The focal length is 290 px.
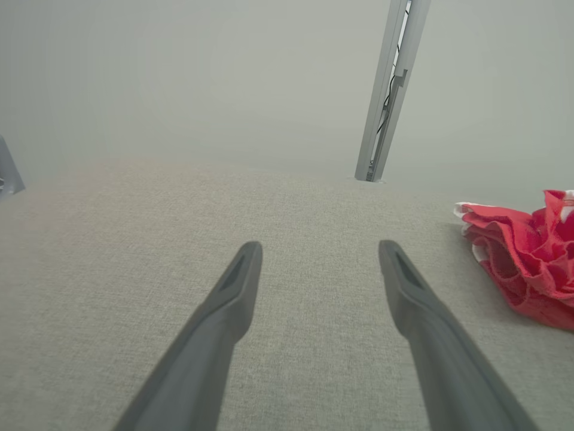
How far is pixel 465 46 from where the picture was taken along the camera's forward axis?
22.30 inches

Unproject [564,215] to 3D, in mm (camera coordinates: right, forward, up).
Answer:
(237, 220, 0)

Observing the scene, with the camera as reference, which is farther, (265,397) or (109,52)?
(109,52)

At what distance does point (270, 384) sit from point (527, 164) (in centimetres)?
80.6

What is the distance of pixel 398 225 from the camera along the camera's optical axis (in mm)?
315

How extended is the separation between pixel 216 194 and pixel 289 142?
0.41 m

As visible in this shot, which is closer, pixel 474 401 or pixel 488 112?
pixel 474 401

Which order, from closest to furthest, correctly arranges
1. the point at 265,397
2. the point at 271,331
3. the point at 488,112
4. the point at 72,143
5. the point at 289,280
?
the point at 265,397 < the point at 271,331 < the point at 289,280 < the point at 488,112 < the point at 72,143

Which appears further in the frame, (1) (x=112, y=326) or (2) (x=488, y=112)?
(2) (x=488, y=112)

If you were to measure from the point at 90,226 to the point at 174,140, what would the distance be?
52.9cm

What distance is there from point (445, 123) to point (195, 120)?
1.923 feet

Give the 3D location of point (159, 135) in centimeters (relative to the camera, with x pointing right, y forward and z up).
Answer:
(-31.0, 77.3, 19.6)

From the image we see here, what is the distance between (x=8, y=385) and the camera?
16.8cm

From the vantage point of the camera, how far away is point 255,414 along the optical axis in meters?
0.16

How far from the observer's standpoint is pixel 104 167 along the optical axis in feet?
1.39

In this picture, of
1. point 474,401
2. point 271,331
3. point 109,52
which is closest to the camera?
point 474,401

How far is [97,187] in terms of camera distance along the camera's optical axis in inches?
14.35

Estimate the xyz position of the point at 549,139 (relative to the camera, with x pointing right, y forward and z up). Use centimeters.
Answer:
(61.5, 61.5, 18.2)

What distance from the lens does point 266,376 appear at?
172 mm

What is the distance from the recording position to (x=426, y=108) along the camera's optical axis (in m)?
0.64

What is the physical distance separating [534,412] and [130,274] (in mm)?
292

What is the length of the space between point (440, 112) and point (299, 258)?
0.58 metres

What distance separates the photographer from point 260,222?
0.30m
